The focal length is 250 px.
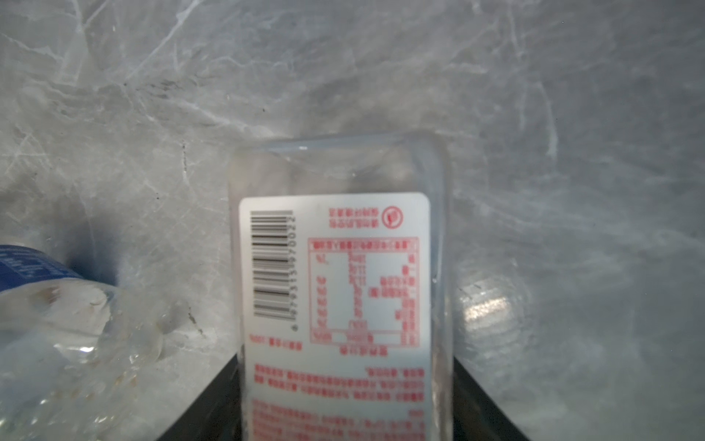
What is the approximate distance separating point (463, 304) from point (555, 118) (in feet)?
0.248

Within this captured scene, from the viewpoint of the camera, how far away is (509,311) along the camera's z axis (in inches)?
3.90

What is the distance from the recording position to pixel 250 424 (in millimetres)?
68

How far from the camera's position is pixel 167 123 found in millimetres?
126

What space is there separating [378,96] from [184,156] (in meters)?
0.100

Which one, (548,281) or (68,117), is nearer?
(548,281)

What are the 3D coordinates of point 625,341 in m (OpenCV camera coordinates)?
(0.105, 0.044, 0.092)

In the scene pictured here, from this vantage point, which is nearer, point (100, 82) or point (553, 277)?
point (553, 277)

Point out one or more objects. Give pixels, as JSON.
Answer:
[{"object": "blue-labelled clear bottle", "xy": [38, 275]}]

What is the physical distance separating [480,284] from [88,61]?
224 mm

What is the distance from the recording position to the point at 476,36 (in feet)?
0.317

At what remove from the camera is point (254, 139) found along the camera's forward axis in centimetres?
11.7

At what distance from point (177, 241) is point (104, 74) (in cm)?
9.4

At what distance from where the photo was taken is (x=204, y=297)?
0.127m

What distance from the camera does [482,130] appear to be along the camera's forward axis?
3.85 inches

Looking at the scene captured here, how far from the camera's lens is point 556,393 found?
9.7cm

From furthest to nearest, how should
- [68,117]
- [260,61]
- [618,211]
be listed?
[68,117]
[260,61]
[618,211]

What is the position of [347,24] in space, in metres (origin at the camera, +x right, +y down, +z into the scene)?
(0.001, -0.076, 0.106)
